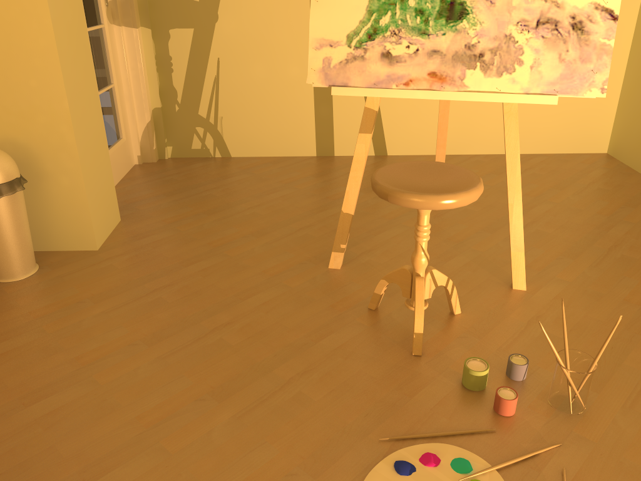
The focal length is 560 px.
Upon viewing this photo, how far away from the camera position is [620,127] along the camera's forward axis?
3.65m

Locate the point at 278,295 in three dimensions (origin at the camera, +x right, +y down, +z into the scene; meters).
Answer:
(-0.16, 0.21, 2.15)

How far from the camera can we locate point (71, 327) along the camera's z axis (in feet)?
6.44

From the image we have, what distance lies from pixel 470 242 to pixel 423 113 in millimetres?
1393

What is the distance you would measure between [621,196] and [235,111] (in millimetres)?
2378

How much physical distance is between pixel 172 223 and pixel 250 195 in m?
0.52

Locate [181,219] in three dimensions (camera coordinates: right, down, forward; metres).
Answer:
(-0.71, -0.11, 2.82)

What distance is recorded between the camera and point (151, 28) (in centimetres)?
340

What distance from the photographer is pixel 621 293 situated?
2.15m

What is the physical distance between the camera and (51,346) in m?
1.87

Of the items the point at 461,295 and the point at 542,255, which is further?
the point at 542,255

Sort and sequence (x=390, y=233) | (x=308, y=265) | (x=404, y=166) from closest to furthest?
(x=404, y=166), (x=308, y=265), (x=390, y=233)

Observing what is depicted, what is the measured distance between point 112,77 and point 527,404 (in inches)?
113

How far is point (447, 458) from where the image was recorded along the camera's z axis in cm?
142

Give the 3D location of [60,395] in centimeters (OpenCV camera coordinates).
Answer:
(-77, 46, 165)

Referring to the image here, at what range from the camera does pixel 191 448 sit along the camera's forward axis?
146 cm

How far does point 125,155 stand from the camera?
346cm

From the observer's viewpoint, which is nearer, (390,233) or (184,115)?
(390,233)

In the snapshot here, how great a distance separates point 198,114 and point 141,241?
4.41 feet

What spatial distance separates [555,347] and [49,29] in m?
2.16

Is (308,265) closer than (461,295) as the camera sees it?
No

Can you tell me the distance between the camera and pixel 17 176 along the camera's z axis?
7.09 feet

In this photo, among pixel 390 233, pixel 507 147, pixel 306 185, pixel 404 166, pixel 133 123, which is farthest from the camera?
pixel 133 123
